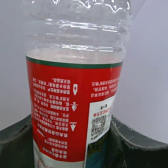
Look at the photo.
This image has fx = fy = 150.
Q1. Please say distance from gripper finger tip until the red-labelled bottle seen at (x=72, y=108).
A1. around 73 mm

